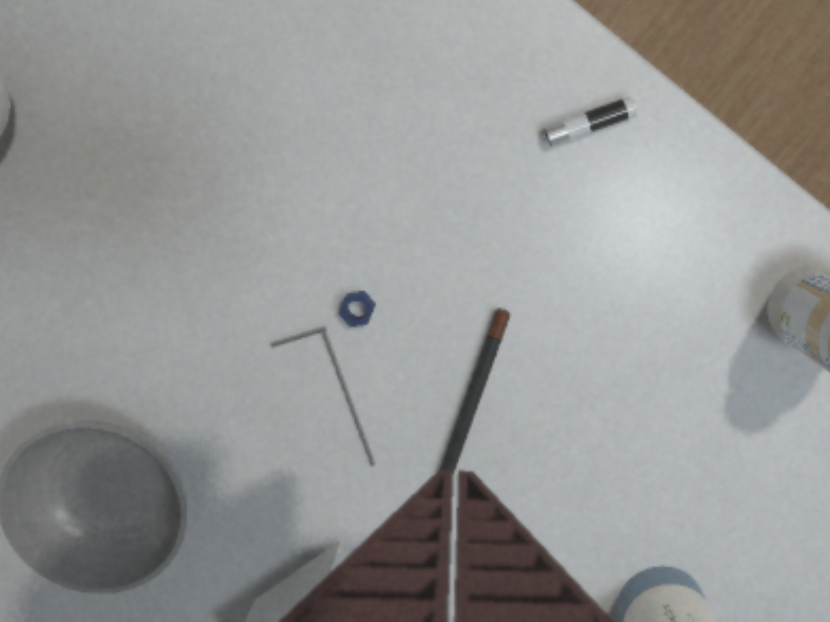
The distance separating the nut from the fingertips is 217 mm.
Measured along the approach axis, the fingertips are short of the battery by 207 mm.
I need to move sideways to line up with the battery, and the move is 62 mm to the right.
